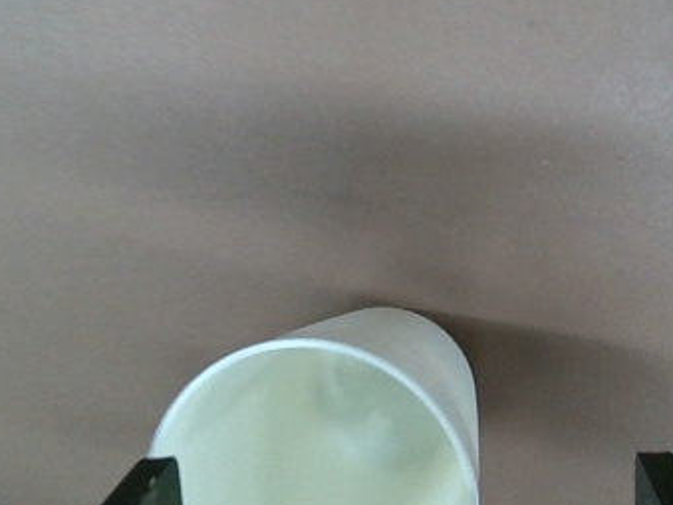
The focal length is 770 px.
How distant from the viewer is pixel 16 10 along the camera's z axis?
278 mm

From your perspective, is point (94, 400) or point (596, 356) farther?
point (94, 400)

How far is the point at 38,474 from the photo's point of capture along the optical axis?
29.9cm

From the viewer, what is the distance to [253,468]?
21.8cm

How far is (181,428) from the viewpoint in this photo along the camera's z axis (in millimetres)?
190

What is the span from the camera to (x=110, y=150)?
0.273m

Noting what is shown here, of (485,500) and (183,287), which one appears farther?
(183,287)

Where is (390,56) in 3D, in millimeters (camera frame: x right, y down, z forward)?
(17, -61, 237)

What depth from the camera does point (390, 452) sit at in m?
0.251

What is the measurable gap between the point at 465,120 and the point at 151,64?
0.108 m

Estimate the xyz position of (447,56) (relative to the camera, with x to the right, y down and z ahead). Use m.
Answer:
(0.034, -0.060, 0.231)

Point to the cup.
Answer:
[328, 492]

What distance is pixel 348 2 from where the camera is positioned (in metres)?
0.239

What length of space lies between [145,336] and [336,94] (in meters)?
0.106

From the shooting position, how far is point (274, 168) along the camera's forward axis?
25.4cm

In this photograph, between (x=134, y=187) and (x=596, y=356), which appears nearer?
(x=596, y=356)

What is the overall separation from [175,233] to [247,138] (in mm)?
41
